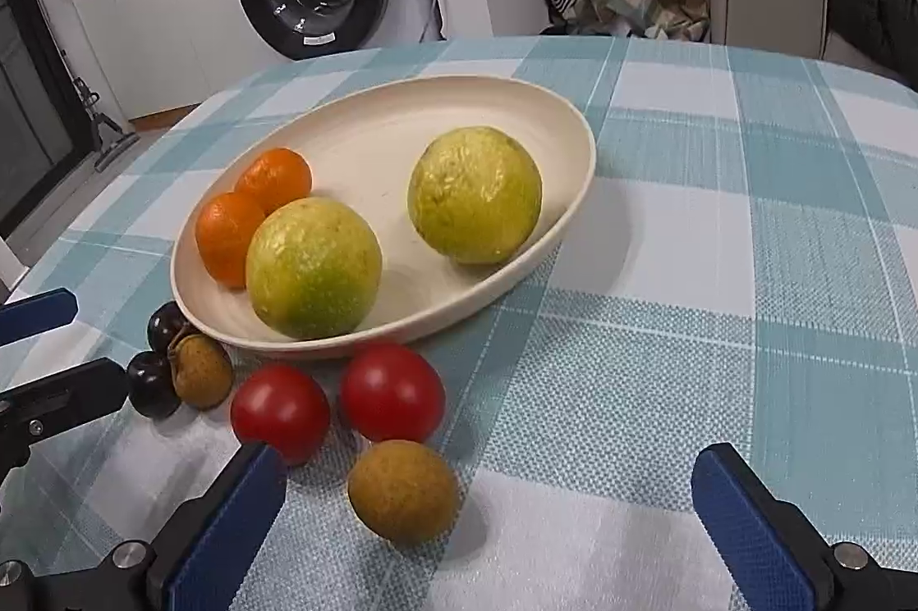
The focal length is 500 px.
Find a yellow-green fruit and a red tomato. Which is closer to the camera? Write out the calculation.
Yellow-green fruit: at (475, 186), depth: about 17.6 cm
Red tomato: at (392, 397), depth: about 14.3 cm
Comparison: 14.3 < 17.6
Closer: red tomato
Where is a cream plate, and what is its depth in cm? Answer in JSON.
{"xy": [361, 142], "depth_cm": 29.6}
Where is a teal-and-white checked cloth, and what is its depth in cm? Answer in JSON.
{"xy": [794, 267], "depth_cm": 18.1}
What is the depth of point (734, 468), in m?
0.091
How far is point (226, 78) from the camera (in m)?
1.572
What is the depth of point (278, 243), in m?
0.159
